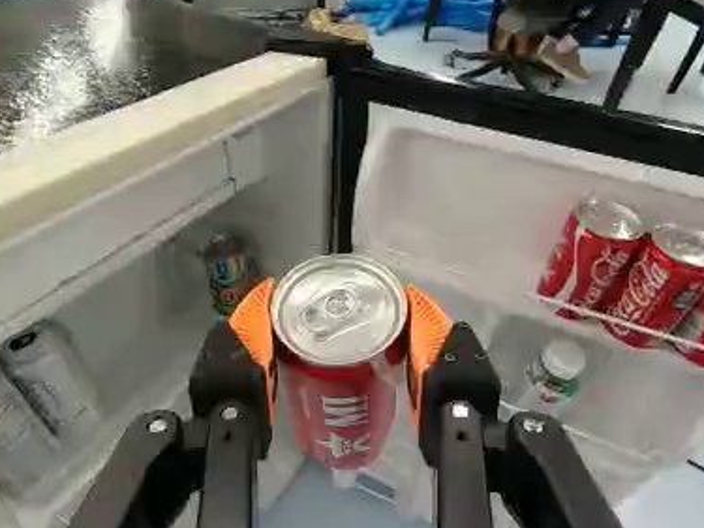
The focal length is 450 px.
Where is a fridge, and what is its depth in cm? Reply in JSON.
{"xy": [321, 149], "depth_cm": 48.2}
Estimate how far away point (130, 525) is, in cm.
10.0
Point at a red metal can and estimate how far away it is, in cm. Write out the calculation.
Position in the image: (597, 243)
Opposite edges: (568, 302), (618, 203)
Span in pixels = √((618 - 568)² + (302 - 203)²) = 111 px
Actual span ≈ 9.4 cm
Depth = focal length × actual span / span in pixels = 450 × 9.4 / 111 = 38.1 cm
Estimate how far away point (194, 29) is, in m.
0.464
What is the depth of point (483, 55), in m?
2.550
